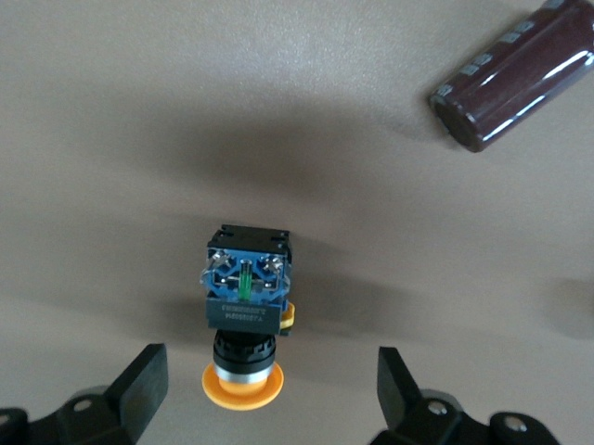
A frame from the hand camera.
<question>camera to the spot at pixel (311, 55) distance pls
Measure in meters. Tell me briefly.</question>
<answer>Roughly 0.143 metres from the viewpoint.</answer>
<question>How far is the spot at pixel (561, 64) from me, looking through this camera? Measure in meters. Tell me briefly.</question>
<answer>Estimated at 0.119 metres.</answer>
<question>Find the real distance, not the image one, between the spot at pixel (57, 58) and the spot at pixel (191, 335). Measure in meters. Tell me briefly.</question>
<answer>It comes to 0.139 metres.</answer>
<question>Does the spot at pixel (47, 321) sit beyond the 0.39 metres mark from the camera? (Y/N)</question>
<answer>N.</answer>
<question>If you measured from the camera, would the spot at pixel (191, 335) or the spot at pixel (57, 58) be closer? Tell me briefly.</question>
<answer>the spot at pixel (57, 58)</answer>
<question>How far into the scene is the spot at pixel (465, 56), counting from the camera? Measure in meters. Tell me briefly.</question>
<answer>Around 0.142 metres.</answer>
<question>Find the real distance, not the image one, between the spot at pixel (561, 64) and the spot at pixel (465, 56). Measure in meters. Tell me briefly.</question>
<answer>roughly 0.034 metres</answer>
